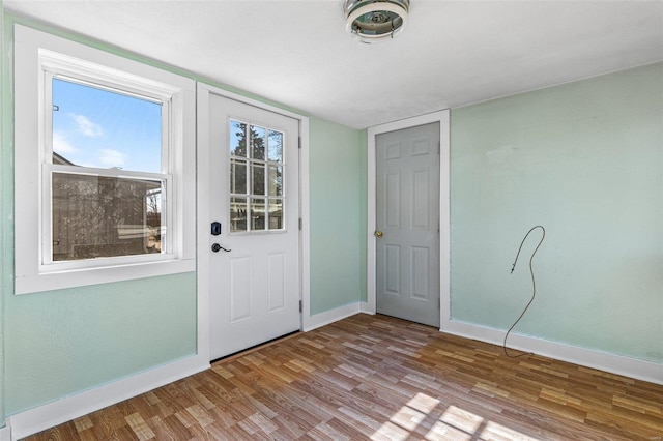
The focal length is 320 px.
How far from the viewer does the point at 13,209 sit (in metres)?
1.77

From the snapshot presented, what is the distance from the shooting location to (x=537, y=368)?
2541 millimetres

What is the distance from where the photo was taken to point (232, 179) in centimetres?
281

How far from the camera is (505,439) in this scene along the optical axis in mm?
1740

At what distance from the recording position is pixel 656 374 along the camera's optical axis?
7.55 feet

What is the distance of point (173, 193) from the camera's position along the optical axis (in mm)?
2453

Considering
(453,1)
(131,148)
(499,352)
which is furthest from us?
(499,352)

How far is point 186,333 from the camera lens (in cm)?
247

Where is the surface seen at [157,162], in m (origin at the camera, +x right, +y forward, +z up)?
(-1.31, 2.41, 0.44)

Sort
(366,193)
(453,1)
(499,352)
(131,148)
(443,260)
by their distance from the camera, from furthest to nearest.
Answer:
(366,193)
(443,260)
(499,352)
(131,148)
(453,1)

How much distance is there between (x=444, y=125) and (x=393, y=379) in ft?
8.06

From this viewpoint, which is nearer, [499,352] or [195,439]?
[195,439]

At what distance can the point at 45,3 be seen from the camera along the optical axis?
1.68 metres

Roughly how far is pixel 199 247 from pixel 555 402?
8.90 ft

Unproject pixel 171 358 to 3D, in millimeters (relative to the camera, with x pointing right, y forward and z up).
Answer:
(-1188, 2381, -1027)

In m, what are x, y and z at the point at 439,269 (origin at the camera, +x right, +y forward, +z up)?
(1.15, 3.41, -0.52)

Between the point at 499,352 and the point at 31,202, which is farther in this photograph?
the point at 499,352

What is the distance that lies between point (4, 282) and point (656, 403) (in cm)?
395

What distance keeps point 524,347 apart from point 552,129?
191 centimetres

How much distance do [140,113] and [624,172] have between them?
11.9 ft

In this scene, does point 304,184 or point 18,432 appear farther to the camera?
point 304,184

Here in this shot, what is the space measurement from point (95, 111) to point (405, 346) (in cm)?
307

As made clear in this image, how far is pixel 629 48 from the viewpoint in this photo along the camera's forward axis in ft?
6.98
